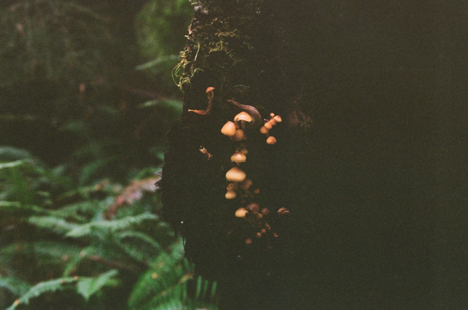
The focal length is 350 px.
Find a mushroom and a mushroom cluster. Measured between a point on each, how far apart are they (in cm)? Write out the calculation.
Mushroom: at (209, 102), depth ≈ 45.5 cm
Mushroom cluster: at (239, 176), depth ≈ 43.6 cm
Gap across the image ≈ 10.3 cm
Depth gap = 45.5 − 43.6 = 1.9 cm
Total distance = √(gap across the image² + depth gap²) = √(10.3² + 1.9²) = 10.5 cm
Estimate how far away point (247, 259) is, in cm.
48.4
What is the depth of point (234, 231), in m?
0.480
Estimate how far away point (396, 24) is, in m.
0.444
